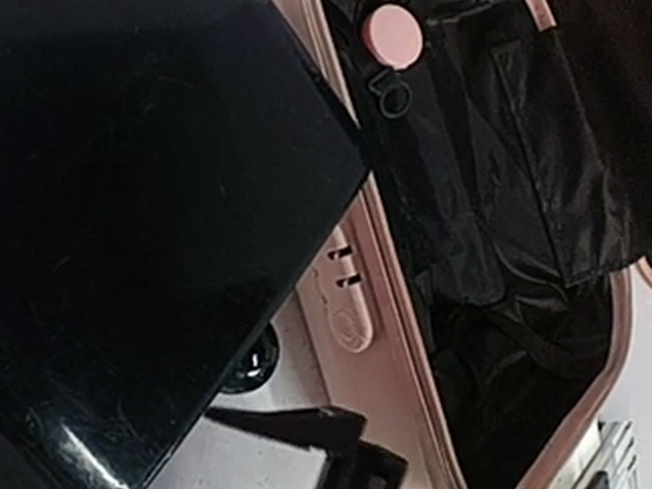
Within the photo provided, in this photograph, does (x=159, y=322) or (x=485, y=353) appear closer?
(x=159, y=322)

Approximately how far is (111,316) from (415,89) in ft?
1.596

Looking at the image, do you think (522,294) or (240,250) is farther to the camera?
(522,294)

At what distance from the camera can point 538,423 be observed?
59.1 cm

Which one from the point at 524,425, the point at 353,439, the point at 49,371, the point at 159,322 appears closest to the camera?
the point at 49,371

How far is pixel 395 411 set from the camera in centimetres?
40.9

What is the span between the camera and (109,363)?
156 millimetres

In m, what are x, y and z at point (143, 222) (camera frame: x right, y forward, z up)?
(-0.046, 0.169, 0.006)

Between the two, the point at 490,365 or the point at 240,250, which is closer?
the point at 240,250

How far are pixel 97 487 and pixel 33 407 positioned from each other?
26mm

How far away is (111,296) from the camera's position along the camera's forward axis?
159 millimetres

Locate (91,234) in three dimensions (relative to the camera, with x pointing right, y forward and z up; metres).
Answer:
(-0.056, 0.158, 0.002)

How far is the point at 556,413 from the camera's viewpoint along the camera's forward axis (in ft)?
1.962

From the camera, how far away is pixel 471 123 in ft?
2.181

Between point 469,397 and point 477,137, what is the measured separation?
24.8 centimetres

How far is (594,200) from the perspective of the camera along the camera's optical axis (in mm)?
671

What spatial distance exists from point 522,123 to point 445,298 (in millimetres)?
218

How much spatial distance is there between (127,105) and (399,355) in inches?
10.03

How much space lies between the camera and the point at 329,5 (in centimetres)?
52.4

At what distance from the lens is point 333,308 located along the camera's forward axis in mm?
405

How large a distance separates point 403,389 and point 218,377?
9.29 inches

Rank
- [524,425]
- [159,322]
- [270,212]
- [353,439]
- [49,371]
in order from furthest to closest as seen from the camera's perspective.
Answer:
[524,425], [353,439], [270,212], [159,322], [49,371]

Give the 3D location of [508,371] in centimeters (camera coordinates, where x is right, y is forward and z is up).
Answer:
(17.5, 63.7, -11.8)
